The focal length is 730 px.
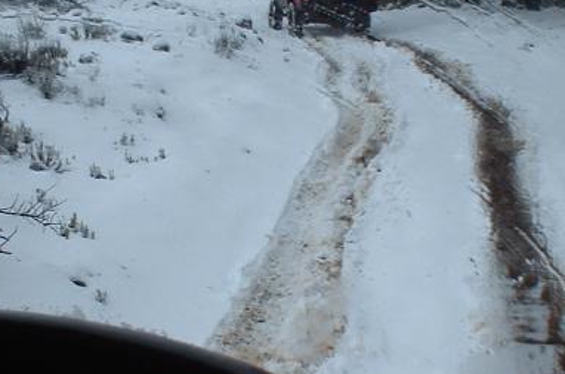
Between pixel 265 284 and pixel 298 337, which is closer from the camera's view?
pixel 298 337

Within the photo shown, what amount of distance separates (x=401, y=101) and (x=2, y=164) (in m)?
6.67

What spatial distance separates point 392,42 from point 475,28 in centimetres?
364

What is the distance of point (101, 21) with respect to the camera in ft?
45.2

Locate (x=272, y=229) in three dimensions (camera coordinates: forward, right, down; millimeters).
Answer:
(6956, -90, 403)

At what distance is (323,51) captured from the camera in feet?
52.0

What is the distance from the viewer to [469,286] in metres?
5.58

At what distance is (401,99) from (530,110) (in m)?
1.97

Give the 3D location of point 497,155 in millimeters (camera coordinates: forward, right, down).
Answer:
(8757, 2589, -376)

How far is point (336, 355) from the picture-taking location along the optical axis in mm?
4541

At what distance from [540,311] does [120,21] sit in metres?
11.4

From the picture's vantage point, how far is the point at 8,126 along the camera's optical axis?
7.45 meters

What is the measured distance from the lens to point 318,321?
510 centimetres

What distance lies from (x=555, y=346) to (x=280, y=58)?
1094 cm

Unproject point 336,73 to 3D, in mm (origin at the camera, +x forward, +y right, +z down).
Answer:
(13714, 1023, -2156)

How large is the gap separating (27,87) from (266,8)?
38.1 feet

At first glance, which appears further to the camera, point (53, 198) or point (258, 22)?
point (258, 22)

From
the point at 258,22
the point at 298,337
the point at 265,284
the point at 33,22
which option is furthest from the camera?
the point at 258,22

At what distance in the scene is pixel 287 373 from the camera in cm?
441

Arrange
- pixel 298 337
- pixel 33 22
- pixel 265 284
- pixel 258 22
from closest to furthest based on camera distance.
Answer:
pixel 298 337 < pixel 265 284 < pixel 33 22 < pixel 258 22

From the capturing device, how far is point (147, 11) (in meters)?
16.0

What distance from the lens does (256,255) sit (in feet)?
21.0

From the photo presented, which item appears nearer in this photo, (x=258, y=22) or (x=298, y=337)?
(x=298, y=337)
